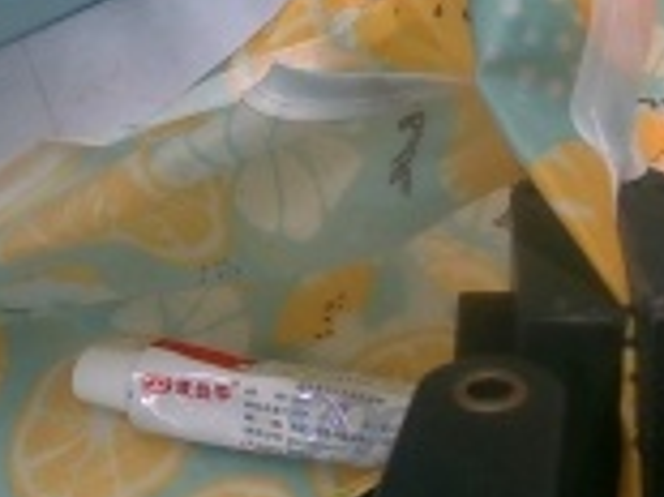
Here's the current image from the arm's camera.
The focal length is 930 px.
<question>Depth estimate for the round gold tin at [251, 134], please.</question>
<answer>No round gold tin visible.</answer>
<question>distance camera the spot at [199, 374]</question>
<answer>222 millimeters.</answer>
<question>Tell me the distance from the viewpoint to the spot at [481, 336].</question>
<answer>90 millimeters.</answer>
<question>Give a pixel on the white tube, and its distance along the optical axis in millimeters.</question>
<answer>[242, 400], 216 millimeters</answer>
